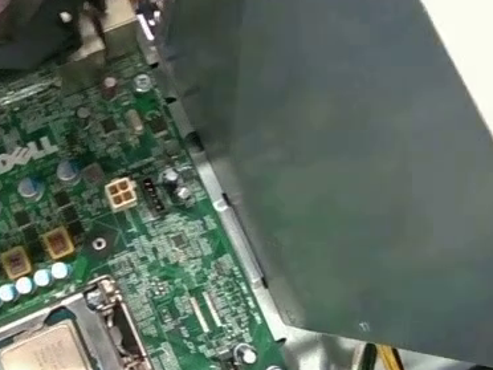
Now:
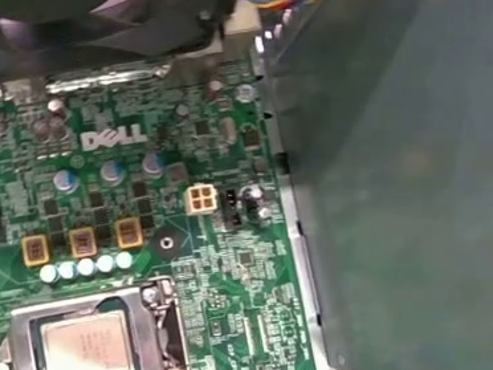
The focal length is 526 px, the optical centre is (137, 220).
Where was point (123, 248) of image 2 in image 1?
[57, 259]
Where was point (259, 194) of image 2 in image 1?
[174, 176]
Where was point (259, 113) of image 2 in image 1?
[160, 99]
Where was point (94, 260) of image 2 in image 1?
[31, 277]
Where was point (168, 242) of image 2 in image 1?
[101, 242]
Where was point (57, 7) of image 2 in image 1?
out of view
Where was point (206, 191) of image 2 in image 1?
[123, 185]
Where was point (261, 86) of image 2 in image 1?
[158, 73]
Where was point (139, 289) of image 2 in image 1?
[83, 294]
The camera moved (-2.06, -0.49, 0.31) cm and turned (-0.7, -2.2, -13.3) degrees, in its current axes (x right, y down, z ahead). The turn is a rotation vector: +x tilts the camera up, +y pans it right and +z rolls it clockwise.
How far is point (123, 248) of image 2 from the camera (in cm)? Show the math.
Match in image 1: (57, 259)
Lens distortion: small
Without the rotation = (57, 259) rotated by (0.7, 2.2, 13.3) degrees = (71, 235)
Disparity in x = 71 - 123 = -52 px
Pixels from centre = 71 - 137 = -66 px
Depth = (focal length * move right - pixels from centre * move ahead) / disparity = (526 * (-2.06) - (-66) * 0.31) / (-52) = (-1083.56 - (-20.46)) / (-52) = -1063.1 / (-52) = 20.4 cm
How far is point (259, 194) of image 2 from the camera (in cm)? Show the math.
Match in image 1: (174, 176)
Lens distortion: small
Without the rotation = (174, 176) rotated by (0.7, 2.2, 13.3) degrees = (204, 181)
Disparity in x = 204 - 259 = -55 px
Pixels from centre = 204 - 137 = 67 px
Depth = (focal length * move right - pixels from centre * move ahead) / disparity = (526 * (-2.06) - 67 * 0.31) / (-55) = (-1083.56 - 20.77) / (-55) = -1104.33 / (-55) = 20.1 cm
